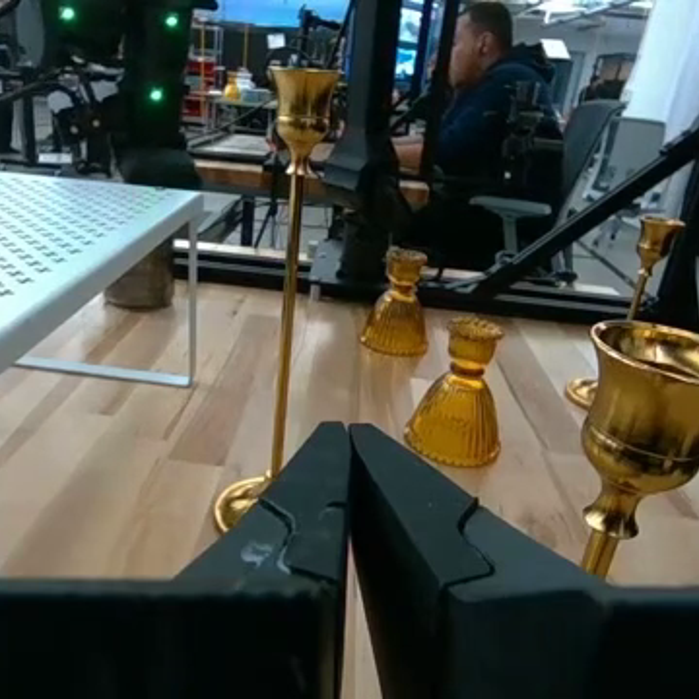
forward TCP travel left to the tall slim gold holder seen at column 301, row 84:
189 millimeters
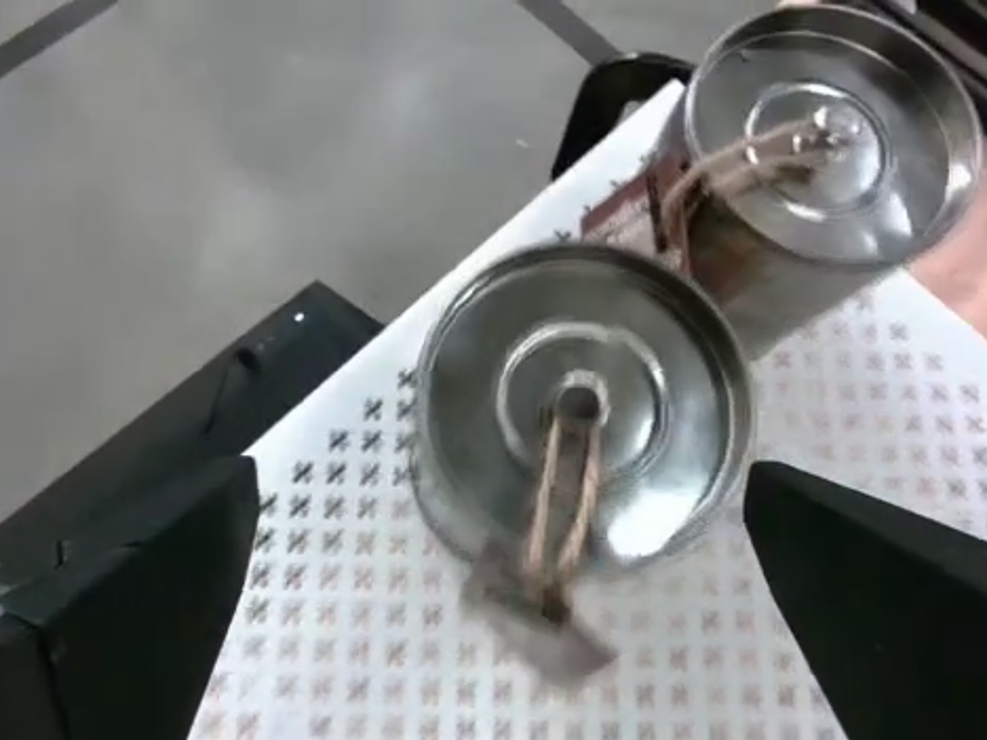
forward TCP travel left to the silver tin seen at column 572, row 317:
51 millimeters
